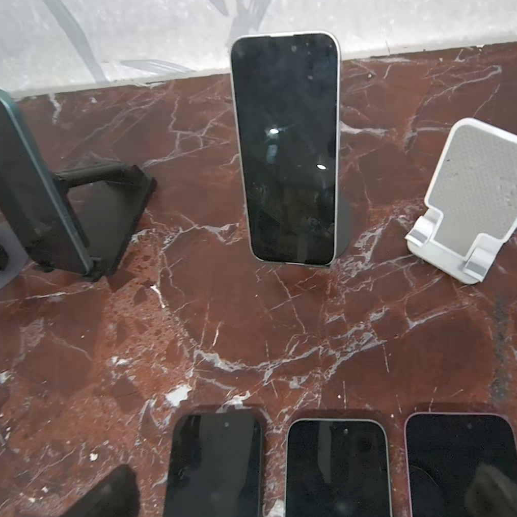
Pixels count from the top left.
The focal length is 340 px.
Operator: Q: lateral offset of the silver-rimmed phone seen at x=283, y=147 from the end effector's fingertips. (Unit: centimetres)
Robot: 0.8 centimeters left
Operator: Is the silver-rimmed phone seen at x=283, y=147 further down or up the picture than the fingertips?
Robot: up
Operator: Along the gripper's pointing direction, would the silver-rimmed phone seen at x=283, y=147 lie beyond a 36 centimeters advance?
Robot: no
